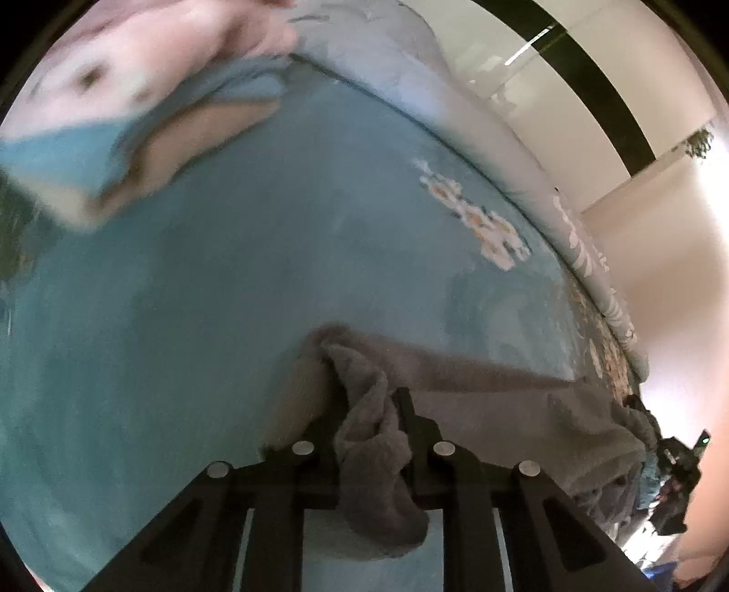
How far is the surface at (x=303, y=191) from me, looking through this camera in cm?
19.2
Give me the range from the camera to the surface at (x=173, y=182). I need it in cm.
13.4
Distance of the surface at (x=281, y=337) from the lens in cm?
14.1
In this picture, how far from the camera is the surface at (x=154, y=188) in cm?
11.9
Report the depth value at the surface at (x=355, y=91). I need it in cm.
34.1
